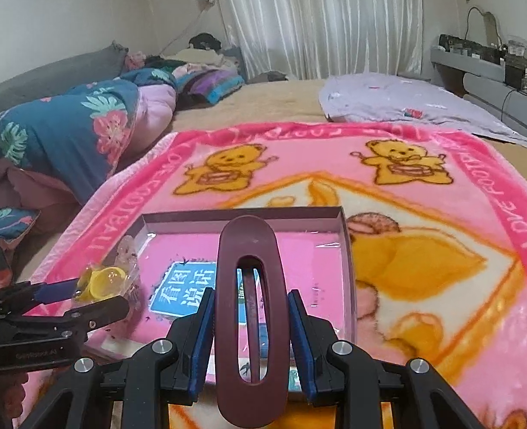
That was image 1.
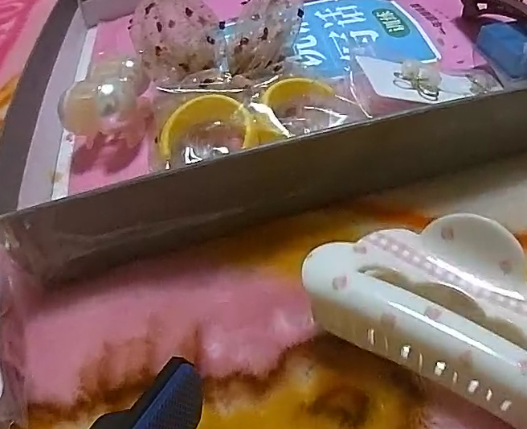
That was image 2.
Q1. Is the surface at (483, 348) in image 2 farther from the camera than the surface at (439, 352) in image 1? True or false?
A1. False.

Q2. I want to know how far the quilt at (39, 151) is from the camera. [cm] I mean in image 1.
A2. 39

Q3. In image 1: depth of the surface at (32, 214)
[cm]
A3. 43

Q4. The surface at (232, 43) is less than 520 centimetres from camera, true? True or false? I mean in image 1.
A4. True.

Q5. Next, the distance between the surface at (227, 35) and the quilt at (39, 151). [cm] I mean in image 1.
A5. 256

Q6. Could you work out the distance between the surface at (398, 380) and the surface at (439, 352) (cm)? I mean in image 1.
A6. 19

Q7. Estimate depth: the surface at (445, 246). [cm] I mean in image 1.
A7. 28

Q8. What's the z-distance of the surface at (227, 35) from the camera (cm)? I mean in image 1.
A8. 228

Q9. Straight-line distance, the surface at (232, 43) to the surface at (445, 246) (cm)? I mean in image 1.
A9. 277

